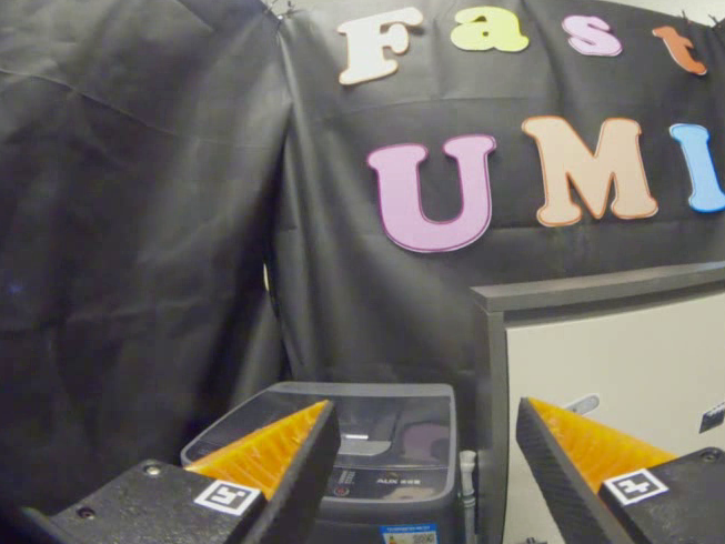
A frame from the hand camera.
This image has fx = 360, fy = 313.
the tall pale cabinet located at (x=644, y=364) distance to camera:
25.0 cm
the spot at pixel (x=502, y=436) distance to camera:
26.6 cm
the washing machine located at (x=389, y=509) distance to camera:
27.5 cm
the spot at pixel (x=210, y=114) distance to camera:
69.9 cm
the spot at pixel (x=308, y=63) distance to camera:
86.4 cm
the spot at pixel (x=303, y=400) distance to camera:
60.9 cm
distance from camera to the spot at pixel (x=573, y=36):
66.3 cm
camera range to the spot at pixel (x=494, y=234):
73.6 cm
